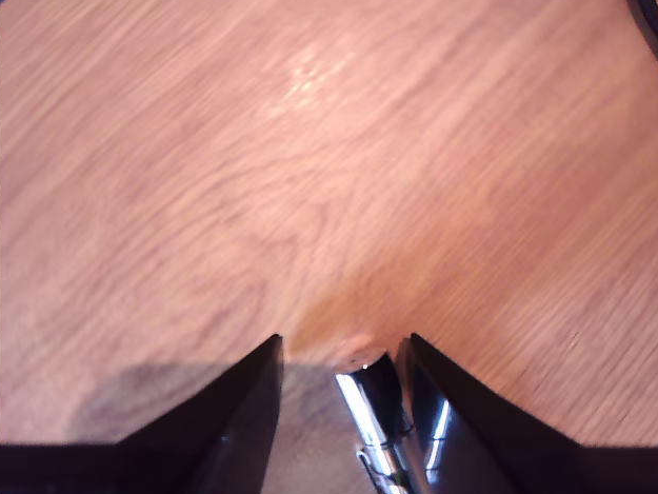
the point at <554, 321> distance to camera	14.7cm
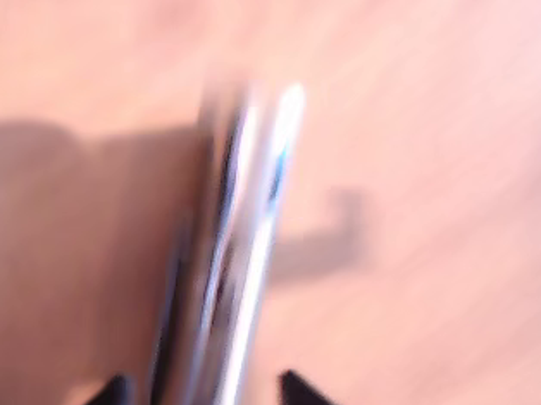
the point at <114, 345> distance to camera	16.1cm
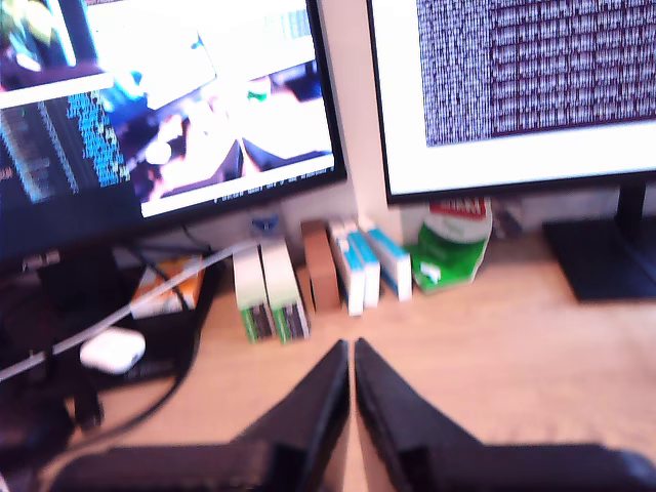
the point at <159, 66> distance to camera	44.3cm
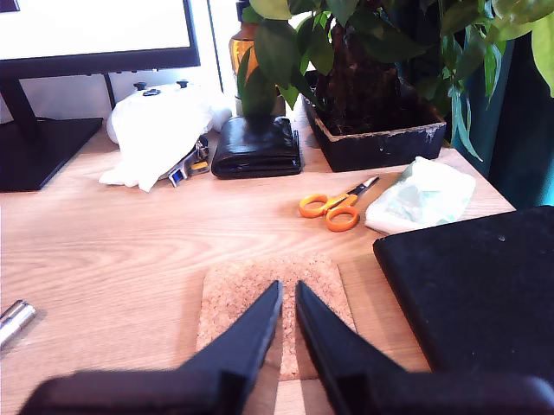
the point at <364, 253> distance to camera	30.7cm
